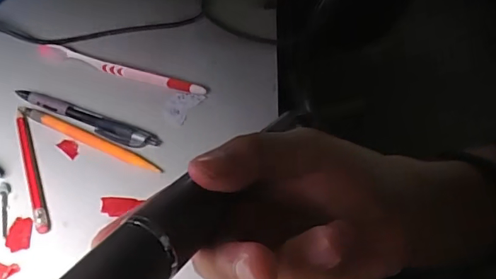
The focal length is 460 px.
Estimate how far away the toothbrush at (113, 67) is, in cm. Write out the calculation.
Opposite edges: (40, 48), (207, 92)
True size parallel to the image plane ≈ 16.3 cm
Size in the image = √((207 - 40)² + (92 - 48)²) = 173 px
Depth = focal length × true size / size in the image = 460 × 16.3 / 173 = 43.3 cm
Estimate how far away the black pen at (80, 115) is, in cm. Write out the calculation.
Opposite edges: (14, 92), (160, 144)
True size parallel to the image plane ≈ 12.9 cm
Size in the image = √((160 - 14)² + (144 - 92)²) = 155 px
Depth = focal length × true size / size in the image = 460 × 12.9 / 155 = 38.3 cm
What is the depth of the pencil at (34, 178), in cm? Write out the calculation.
Opposite edges: (18, 109), (44, 233)
True size parallel to the image plane ≈ 9.5 cm
Size in the image = √((44 - 18)² + (233 - 109)²) = 127 px
Depth = focal length × true size / size in the image = 460 × 9.5 / 127 = 34.4 cm
